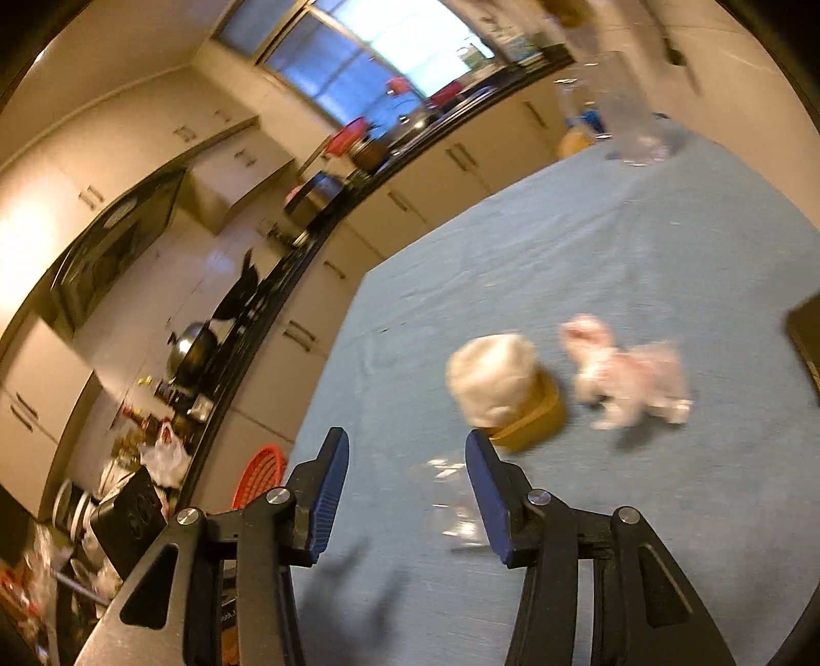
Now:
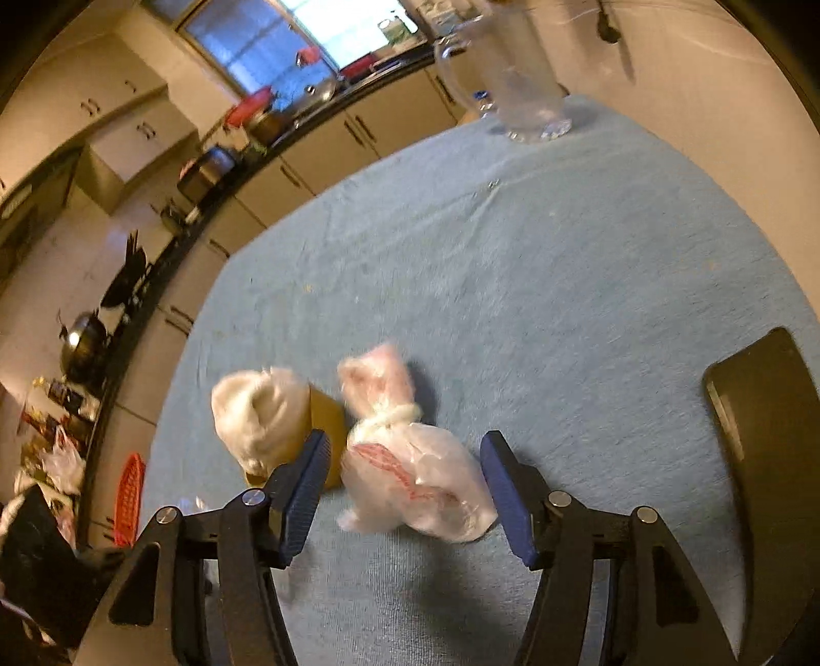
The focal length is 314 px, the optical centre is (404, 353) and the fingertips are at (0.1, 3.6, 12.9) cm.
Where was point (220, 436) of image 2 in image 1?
[460, 393]
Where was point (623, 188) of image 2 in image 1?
[734, 203]
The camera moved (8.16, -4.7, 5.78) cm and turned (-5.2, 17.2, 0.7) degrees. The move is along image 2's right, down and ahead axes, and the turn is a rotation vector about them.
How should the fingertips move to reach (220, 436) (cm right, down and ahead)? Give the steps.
In image 1: (460, 393)
Lens distortion: too large to triangulate
Depth ≈ 13.8 cm
Right of the camera ≈ -9.5 cm
Down from the camera ≈ 4.3 cm
Offset = (right, down, depth) - fingertips = (-9.5, 4.3, 13.8) - (0.1, 3.6, 12.9) = (-9.6, 0.7, 0.9) cm
Between the fingers? no
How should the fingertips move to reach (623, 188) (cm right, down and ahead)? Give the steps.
In image 1: (734, 203)
Lens distortion: too large to triangulate
Depth ≈ 16.4 cm
Right of the camera ≈ 16.1 cm
Down from the camera ≈ -12.1 cm
Offset = (right, down, depth) - fingertips = (16.1, -12.1, 16.4) - (0.1, 3.6, 12.9) = (16.0, -15.7, 3.5) cm
Between the fingers? no
